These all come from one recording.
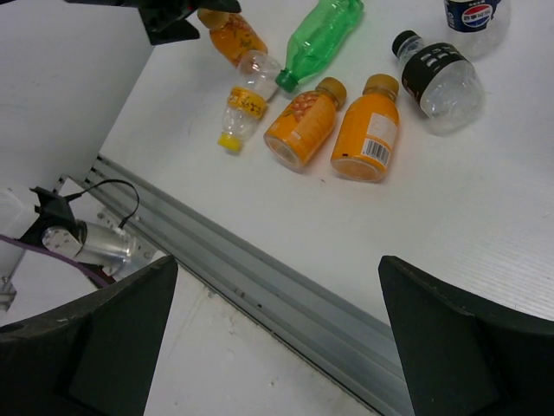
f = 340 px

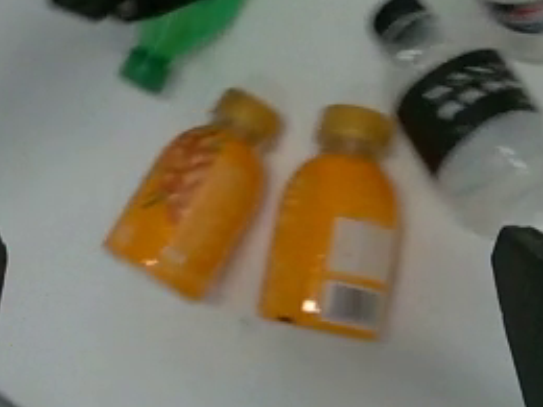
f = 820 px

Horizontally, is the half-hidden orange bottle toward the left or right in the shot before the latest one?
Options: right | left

right

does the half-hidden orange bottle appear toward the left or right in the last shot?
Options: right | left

left

